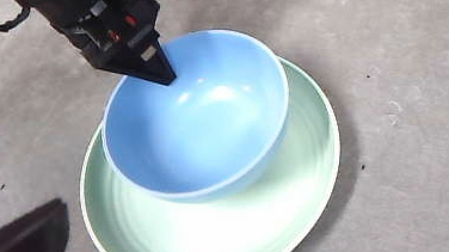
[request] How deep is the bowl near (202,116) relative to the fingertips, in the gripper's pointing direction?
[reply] 28.2 cm.
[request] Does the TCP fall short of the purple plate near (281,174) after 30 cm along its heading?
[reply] Not in the image.
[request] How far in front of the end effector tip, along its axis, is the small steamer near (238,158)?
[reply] Small steamer not found.
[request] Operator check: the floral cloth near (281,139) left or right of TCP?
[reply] Not in frame.
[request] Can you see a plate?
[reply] Yes.
